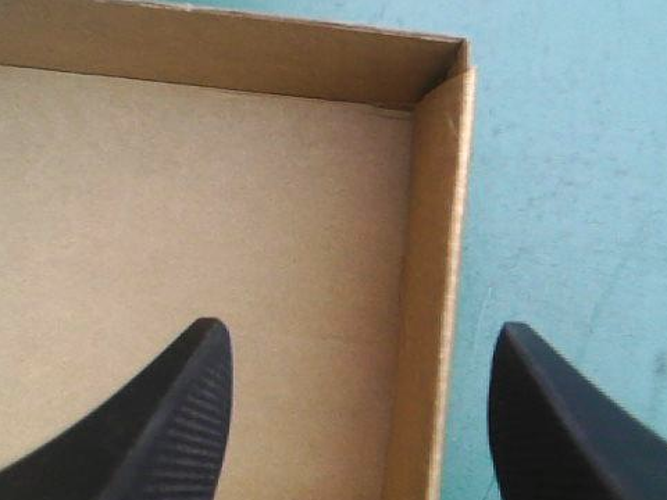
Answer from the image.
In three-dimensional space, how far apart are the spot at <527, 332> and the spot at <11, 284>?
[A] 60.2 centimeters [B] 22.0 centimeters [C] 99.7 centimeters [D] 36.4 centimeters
B
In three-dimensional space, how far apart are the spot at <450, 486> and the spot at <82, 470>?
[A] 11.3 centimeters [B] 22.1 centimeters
B
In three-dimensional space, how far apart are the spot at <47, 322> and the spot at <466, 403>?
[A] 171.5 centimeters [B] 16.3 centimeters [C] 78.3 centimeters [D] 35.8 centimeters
B
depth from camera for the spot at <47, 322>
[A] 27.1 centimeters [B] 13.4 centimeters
A
